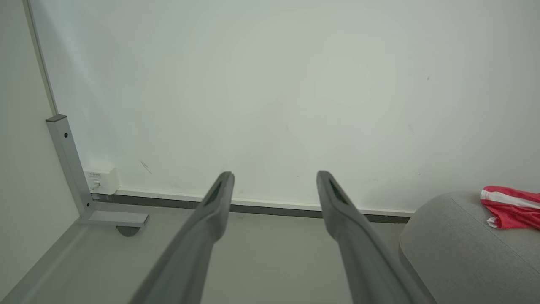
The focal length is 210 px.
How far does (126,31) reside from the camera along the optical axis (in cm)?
52.5

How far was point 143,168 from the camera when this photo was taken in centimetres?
72.0

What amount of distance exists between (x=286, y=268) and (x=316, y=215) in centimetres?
28.1

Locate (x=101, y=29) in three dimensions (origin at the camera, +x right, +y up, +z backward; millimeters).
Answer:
(-451, 353, -518)

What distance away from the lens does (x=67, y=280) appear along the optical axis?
51.7 centimetres

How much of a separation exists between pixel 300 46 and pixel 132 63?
0.474m

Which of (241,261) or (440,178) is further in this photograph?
(440,178)

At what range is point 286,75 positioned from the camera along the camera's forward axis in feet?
1.985

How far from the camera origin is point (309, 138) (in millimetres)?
707

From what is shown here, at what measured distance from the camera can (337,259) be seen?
711 mm

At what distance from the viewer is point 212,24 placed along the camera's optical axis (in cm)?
53.2

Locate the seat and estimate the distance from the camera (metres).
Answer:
[447,245], 0.502 metres

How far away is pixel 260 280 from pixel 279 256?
11.1cm

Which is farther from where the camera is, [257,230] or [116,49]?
[257,230]

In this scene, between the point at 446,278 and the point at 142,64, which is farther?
the point at 142,64

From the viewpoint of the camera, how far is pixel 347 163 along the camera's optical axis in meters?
0.764

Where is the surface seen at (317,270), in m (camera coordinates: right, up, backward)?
(0.156, -0.356, -0.665)

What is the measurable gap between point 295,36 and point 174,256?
62.7 centimetres
